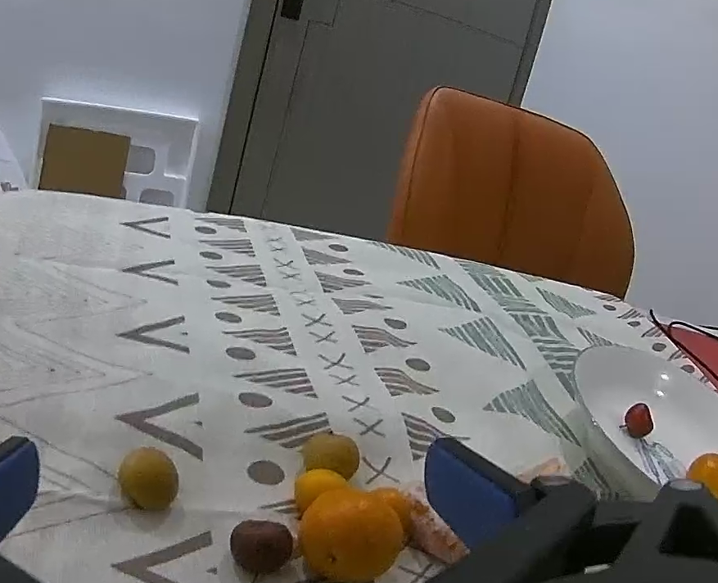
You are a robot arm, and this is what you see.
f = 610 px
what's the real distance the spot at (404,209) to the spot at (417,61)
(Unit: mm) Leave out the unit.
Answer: 1139
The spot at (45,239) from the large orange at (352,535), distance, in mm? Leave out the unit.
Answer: 335
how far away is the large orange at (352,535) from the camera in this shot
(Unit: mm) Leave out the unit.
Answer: 235
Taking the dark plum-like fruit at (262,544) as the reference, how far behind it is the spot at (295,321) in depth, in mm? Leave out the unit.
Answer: 197
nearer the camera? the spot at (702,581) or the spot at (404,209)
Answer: spot at (702,581)
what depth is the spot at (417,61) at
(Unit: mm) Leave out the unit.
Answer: 1749
